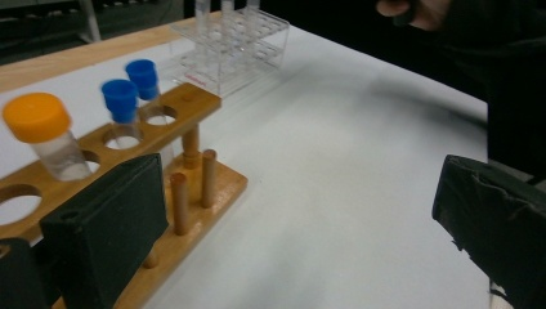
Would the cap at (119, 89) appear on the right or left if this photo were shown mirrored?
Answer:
right
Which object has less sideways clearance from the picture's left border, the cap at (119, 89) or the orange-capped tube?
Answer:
the orange-capped tube
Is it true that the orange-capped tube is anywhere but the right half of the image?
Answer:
yes
